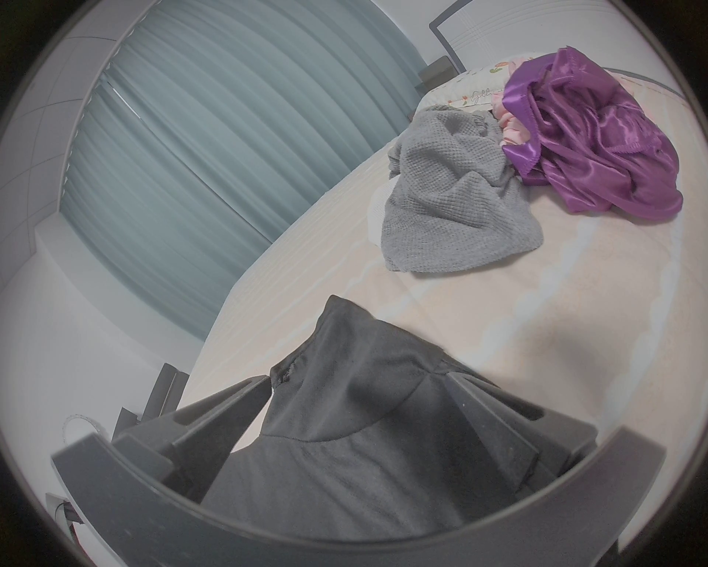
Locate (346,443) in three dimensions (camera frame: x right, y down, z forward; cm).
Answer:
(-0.4, 10.8, 10.6)

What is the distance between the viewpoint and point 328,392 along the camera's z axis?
0.140 m

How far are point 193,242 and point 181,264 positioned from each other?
30.2cm

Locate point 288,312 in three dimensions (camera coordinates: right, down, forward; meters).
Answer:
(-0.110, 0.049, 0.312)

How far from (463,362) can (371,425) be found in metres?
0.070

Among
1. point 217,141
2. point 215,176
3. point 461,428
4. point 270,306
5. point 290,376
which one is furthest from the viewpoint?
point 215,176

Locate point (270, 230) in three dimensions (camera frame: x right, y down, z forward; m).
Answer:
(-0.614, -0.395, 1.322)

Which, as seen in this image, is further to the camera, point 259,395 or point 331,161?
point 331,161

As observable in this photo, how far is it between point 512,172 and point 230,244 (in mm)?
1658

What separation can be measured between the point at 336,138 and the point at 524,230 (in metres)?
1.319

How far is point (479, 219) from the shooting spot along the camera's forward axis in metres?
0.124

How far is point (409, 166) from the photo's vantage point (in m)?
0.142

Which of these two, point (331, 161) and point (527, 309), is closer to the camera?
point (527, 309)

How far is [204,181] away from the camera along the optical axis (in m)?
1.043

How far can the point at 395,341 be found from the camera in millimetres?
113

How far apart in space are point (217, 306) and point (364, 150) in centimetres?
190.8

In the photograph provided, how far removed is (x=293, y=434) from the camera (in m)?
0.130

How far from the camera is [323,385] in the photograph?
0.483ft

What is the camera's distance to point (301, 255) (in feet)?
1.558

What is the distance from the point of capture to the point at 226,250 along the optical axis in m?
1.359

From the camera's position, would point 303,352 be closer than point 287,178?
Yes

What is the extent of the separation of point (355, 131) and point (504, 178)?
50.22 inches

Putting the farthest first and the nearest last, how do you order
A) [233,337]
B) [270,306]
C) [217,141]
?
[217,141], [233,337], [270,306]
